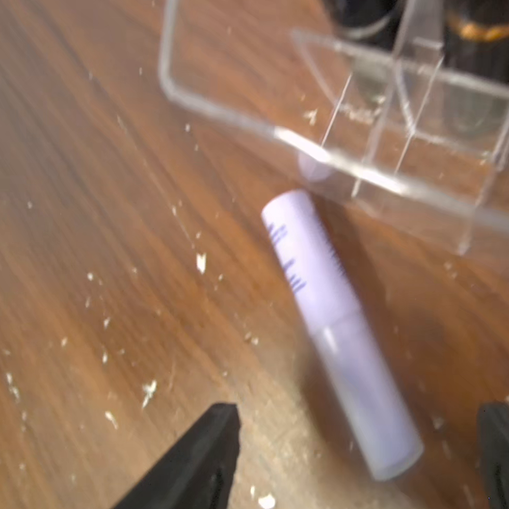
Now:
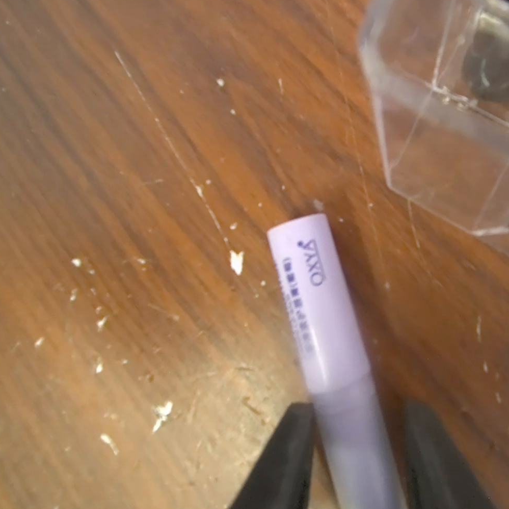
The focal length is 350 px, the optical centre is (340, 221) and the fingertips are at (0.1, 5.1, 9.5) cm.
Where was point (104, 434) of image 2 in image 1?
[107, 412]
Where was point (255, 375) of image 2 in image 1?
[215, 352]
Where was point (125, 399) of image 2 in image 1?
[123, 381]
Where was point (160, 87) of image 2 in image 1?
[147, 138]
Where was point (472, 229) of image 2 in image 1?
[371, 214]
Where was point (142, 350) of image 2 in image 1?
[134, 341]
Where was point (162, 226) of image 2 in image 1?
[148, 241]
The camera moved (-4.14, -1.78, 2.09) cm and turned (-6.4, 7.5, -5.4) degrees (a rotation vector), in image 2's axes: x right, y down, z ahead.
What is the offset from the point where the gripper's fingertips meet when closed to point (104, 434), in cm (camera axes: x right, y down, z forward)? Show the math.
Same point in image 1: (107, 412)
Lens distortion: small
Without the rotation = (107, 412) rotated by (6.4, -7.5, 5.4) degrees = (32, 355)
Shift in y = 355 - 434 = -79 px
Pixels from centre = 355 - 221 = 134 px
Depth = (focal length * move down - pixels from centre * move ahead) / shift = (350 * (-1.78) - 134 * 2.09) / (-79) = (-623 - 280.06) / (-79) = -903.06 / (-79) = 11.4 cm
Right of the camera ~ -7.8 cm
Down from the camera ~ 6.5 cm
Offset = (right, down, depth) - fingertips = (-7.8, 6.5, 11.4) - (0.1, 5.1, 9.5) = (-7.9, 1.4, 1.9) cm
Between the fingers? no
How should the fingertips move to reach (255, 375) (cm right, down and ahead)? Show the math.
Same point in image 1: (215, 352)
Lens distortion: small
Without the rotation = (215, 352) rotated by (6.4, -7.5, 5.4) degrees = (155, 301)
Shift in x = 155 - 255 = -100 px
Pixels from centre = 155 - 340 = -185 px
Depth = (focal length * move right - pixels from centre * move ahead) / shift = (350 * (-4.14) - (-185) * 2.09) / (-100) = (-1449 - (-386.65)) / (-100) = -1062.35 / (-100) = 10.6 cm
Right of the camera ~ -2.6 cm
Down from the camera ~ 4.4 cm
Offset = (right, down, depth) - fingertips = (-2.6, 4.4, 10.6) - (0.1, 5.1, 9.5) = (-2.7, -0.7, 1.1) cm
Between the fingers? maybe
